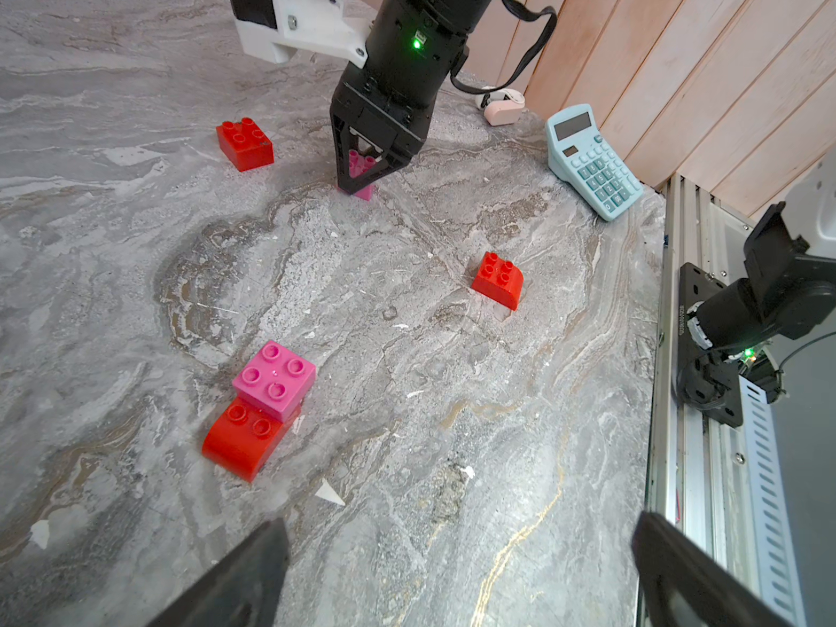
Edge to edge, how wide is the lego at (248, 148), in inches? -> I'd estimate 1.5 inches.
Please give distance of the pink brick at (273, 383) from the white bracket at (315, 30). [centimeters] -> The distance is about 22.6 centimeters.
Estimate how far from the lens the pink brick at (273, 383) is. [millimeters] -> The camera is 199 millimeters from the pink brick at (273, 383).
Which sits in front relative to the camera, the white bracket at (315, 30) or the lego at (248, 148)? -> I'd say the white bracket.
